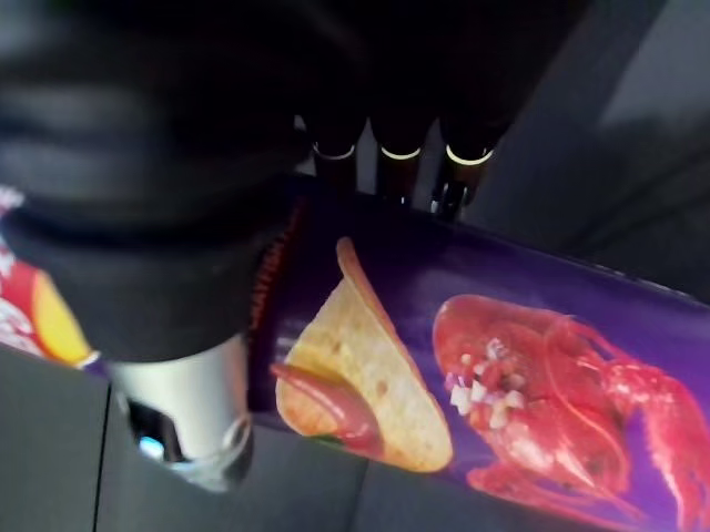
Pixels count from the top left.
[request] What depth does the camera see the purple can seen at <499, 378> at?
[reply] 8.6 centimeters
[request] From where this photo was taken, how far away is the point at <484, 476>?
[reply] 9.0 centimeters
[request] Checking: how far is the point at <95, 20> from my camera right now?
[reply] 3.4 centimeters
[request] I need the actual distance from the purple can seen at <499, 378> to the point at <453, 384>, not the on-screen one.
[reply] 1.2 centimeters
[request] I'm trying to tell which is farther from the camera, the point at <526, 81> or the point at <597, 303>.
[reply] the point at <597, 303>
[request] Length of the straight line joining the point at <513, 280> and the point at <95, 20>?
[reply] 9.3 centimeters
